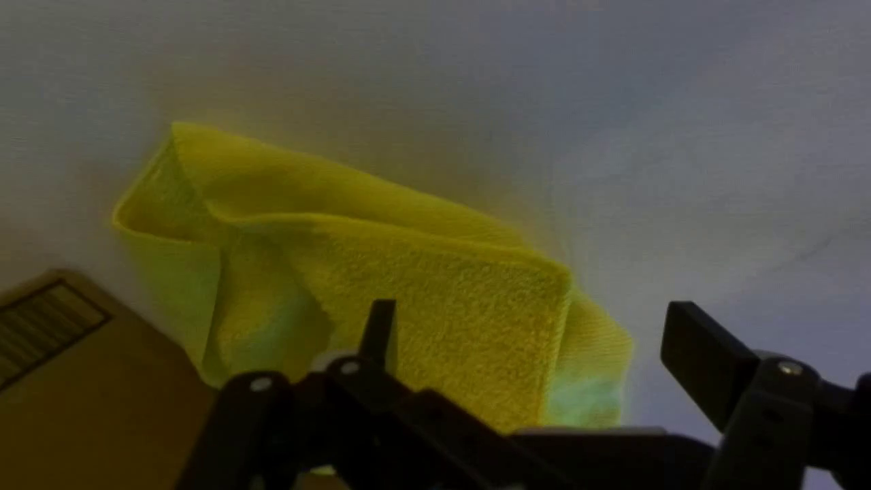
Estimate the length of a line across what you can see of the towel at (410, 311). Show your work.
True span ≈ 26.4 cm
Edges: (120, 232), (626, 370)
Apparent span = √((626 - 120)² + (370 - 232)²) = 524 px
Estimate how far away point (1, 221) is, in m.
0.297
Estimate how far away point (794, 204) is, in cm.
21.7
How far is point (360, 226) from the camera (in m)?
0.210
